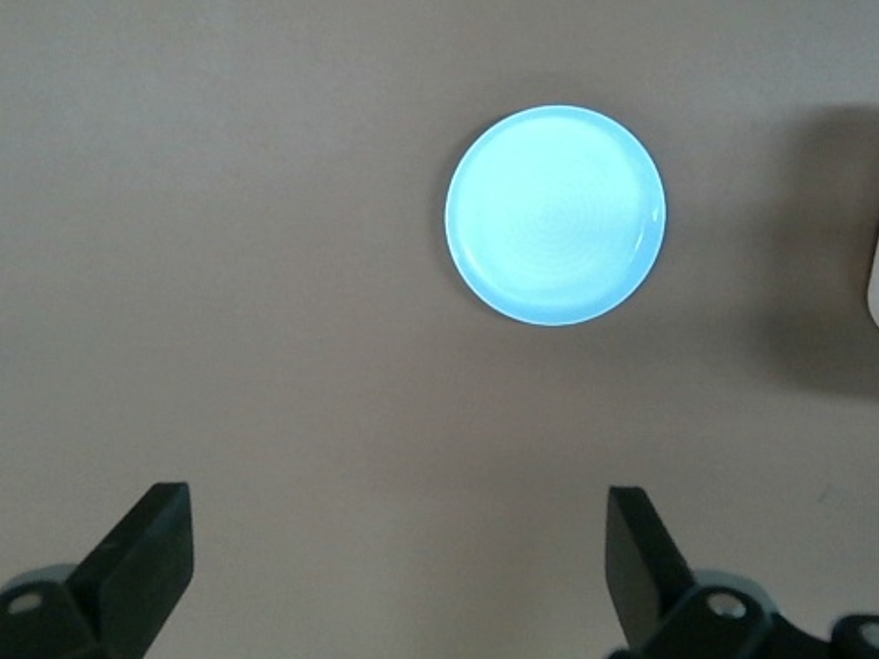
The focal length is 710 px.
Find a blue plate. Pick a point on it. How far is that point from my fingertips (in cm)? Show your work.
Where the fingertips would meet: pixel (398, 525), depth: about 16.4 cm
Blue plate: pixel (555, 210), depth: about 60.7 cm
Ahead = object depth - fingertip depth = 60.7 - 16.4 = 44.3 cm
Right of the fingertips: about 10.8 cm
Down from the fingertips: about -10.4 cm
Distance = sqrt(ahead^2 + right^2 + down^2) = sqrt(44.3^2 + 10.8^2 + (-10.4)^2) = 46.8 cm
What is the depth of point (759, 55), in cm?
59.4
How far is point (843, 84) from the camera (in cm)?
59.8
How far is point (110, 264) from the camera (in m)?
0.612
